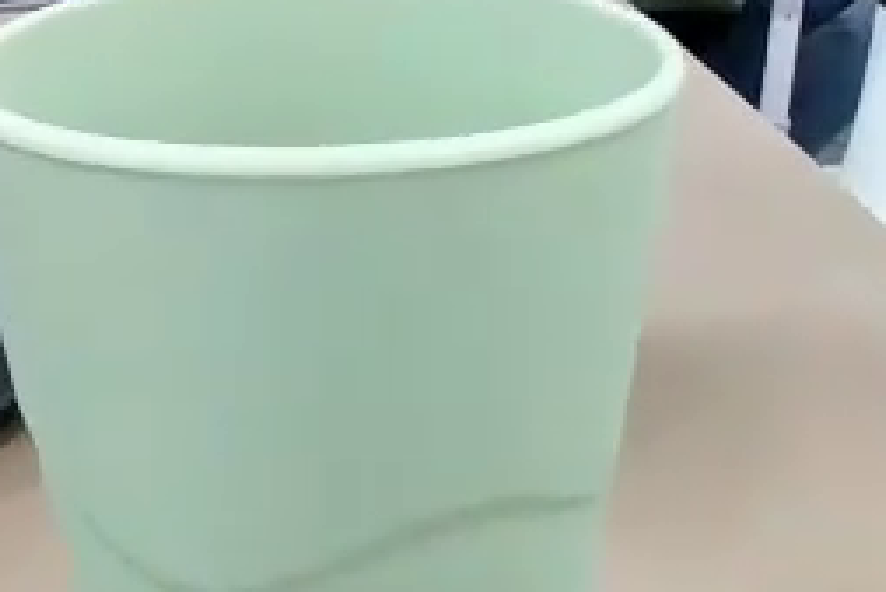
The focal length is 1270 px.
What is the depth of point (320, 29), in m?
0.186
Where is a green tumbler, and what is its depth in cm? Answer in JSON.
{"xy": [320, 457], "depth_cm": 12.5}
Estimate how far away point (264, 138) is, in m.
0.192
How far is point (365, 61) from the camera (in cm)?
18.8
